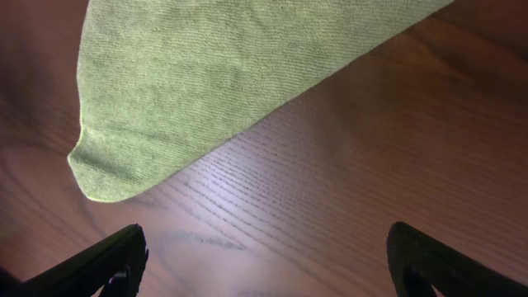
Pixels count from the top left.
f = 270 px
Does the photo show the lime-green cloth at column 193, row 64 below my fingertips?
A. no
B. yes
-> A. no
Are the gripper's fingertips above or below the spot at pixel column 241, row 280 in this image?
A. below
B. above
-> B. above
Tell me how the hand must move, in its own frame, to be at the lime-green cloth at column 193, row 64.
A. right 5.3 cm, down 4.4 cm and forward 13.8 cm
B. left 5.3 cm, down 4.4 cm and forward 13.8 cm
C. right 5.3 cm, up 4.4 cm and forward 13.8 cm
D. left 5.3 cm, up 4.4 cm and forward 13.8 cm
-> D. left 5.3 cm, up 4.4 cm and forward 13.8 cm
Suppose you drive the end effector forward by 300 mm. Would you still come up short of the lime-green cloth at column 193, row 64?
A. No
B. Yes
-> A. No
